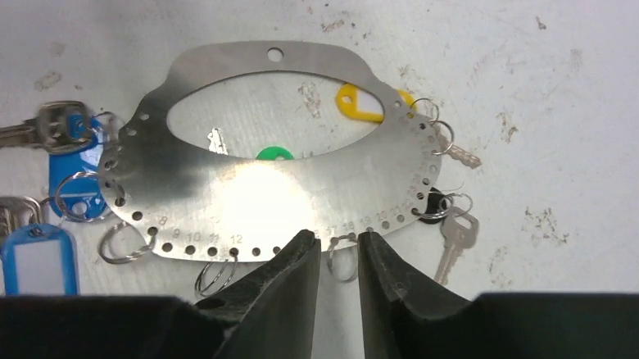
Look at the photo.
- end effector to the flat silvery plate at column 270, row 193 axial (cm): 3.7
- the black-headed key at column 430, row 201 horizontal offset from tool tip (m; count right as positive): 0.053
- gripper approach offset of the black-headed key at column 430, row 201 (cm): 4.9
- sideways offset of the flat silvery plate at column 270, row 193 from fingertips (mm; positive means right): -35
